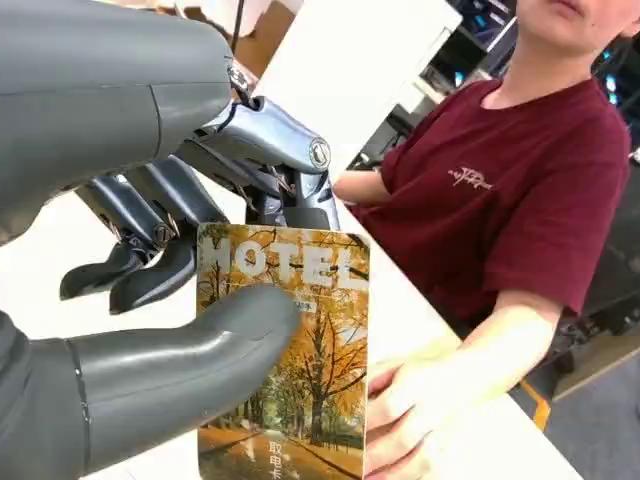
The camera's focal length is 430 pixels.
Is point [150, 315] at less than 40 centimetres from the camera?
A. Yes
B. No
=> A
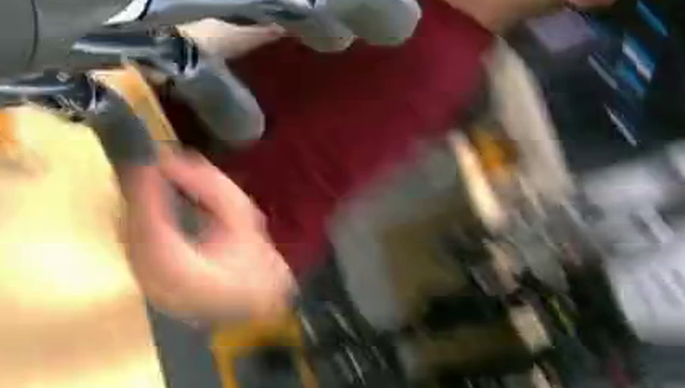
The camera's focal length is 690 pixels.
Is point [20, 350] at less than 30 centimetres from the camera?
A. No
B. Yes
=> A
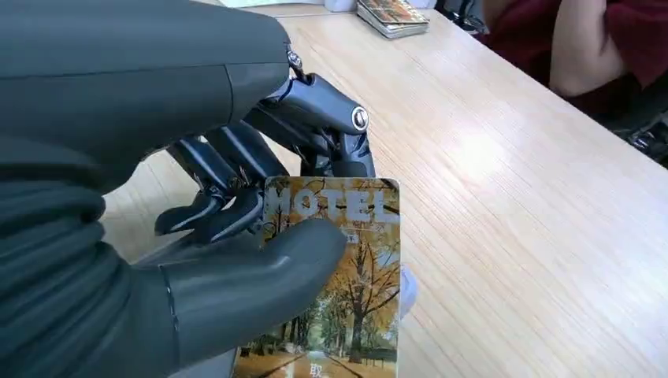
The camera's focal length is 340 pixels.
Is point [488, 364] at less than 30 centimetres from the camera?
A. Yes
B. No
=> A
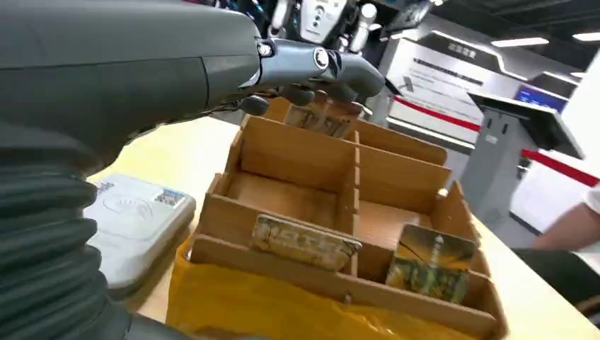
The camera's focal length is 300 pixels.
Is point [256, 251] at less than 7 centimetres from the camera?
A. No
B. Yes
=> A
